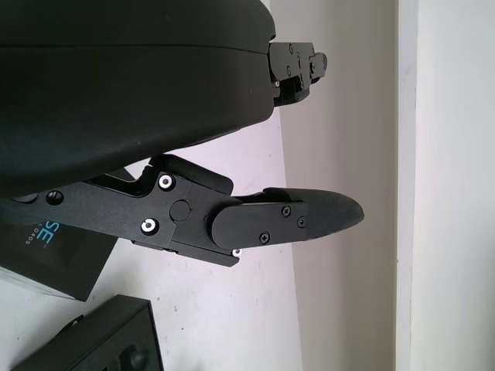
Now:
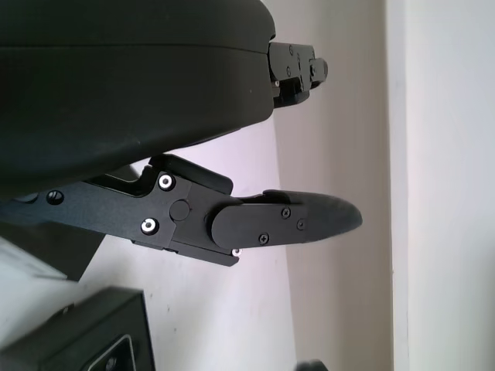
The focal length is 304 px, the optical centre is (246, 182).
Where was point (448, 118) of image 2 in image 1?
[458, 109]
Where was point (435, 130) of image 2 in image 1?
[443, 121]
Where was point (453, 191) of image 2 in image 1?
[460, 183]
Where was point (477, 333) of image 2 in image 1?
[478, 322]
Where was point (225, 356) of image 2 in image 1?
[231, 349]
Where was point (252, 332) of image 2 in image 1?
[257, 324]
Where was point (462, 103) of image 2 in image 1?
[474, 94]
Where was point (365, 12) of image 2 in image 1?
out of view
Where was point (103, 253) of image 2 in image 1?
[109, 263]
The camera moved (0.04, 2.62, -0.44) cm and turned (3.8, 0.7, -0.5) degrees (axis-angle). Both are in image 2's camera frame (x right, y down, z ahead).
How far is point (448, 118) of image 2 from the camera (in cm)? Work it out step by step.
Match in image 1: (458, 109)
Lens distortion: small
With the camera's turn undone = (458, 109) rotated by (-3.8, -0.7, 0.5) degrees = (450, 132)
Disparity in y = 132 - 118 = 14 px
Pixels from centre = 132 - 182 = -50 px
Depth = (focal length * move down - pixels from centre * move ahead) / disparity = (304 * 2.62 - (-50) * (-0.44)) / 14 = (796.48 - 22) / 14 = 774.48 / 14 = 55.3 cm
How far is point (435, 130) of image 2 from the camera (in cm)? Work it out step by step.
Match in image 1: (443, 121)
Lens distortion: small
With the camera's turn undone = (443, 121) rotated by (-3.8, -0.7, 0.5) degrees = (436, 144)
Disparity in y = 144 - 130 = 14 px
Pixels from centre = 144 - 182 = -38 px
Depth = (focal length * move down - pixels from centre * move ahead) / disparity = (304 * 2.62 - (-38) * (-0.44)) / 14 = (796.48 - 16.72) / 14 = 779.76 / 14 = 55.7 cm
